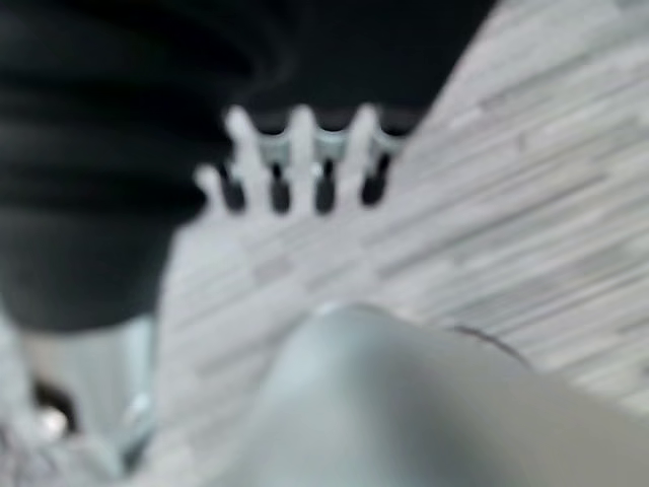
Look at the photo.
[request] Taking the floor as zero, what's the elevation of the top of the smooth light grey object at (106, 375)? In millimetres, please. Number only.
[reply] 542
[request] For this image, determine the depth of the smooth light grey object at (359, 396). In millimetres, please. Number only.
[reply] 110
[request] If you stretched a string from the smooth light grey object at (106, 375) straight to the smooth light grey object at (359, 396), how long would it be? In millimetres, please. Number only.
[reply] 105
